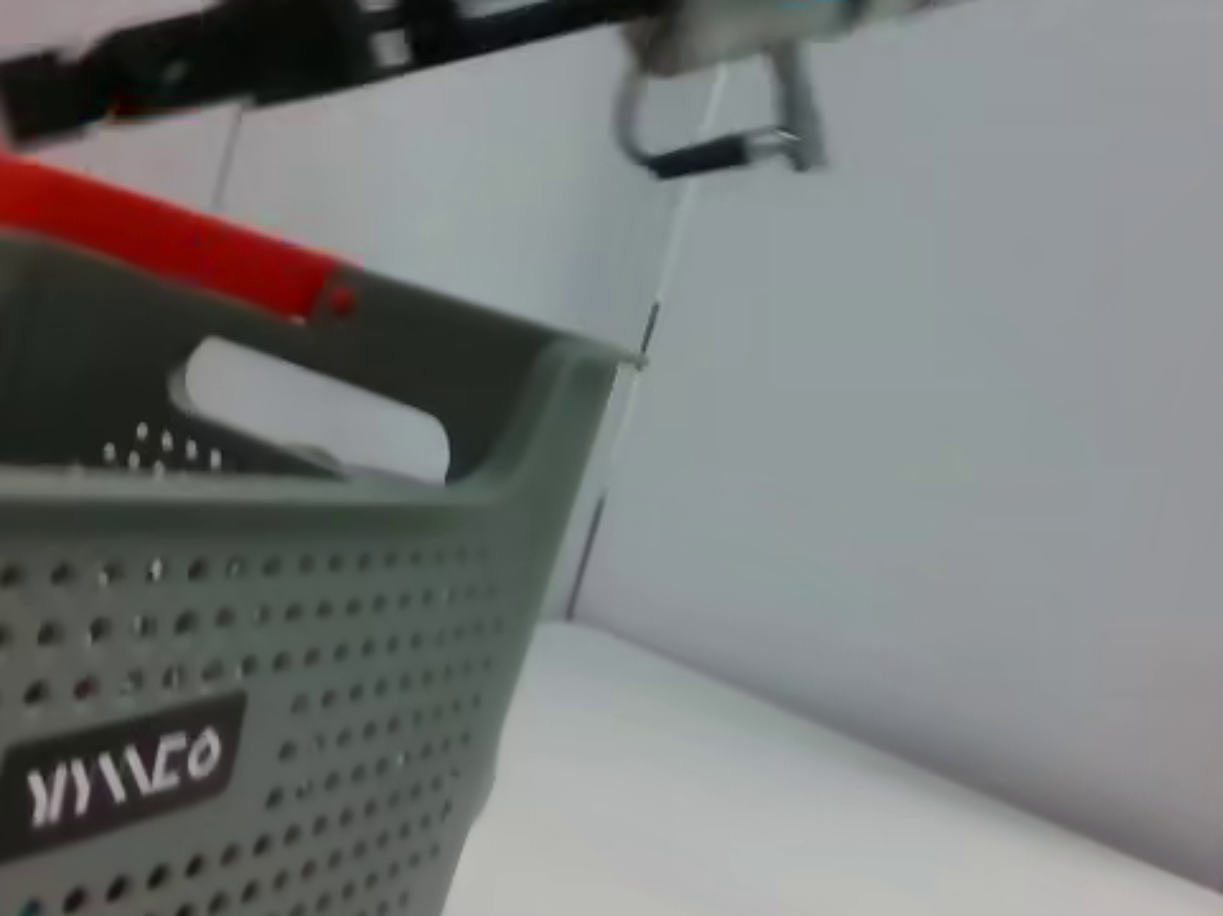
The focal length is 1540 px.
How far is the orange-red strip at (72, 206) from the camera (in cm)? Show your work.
Actual span ≈ 2.3 cm
Endpoints: (63, 242), (80, 176)
Span in the image = sqrt((80 - 63)^2 + (242 - 176)^2) = 68 px
Depth = focal length * actual span / span in the image = 1540 * 2.3 / 68 = 52.1 cm
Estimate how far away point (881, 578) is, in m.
0.901
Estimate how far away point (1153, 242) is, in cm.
83.9
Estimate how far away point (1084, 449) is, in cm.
85.4
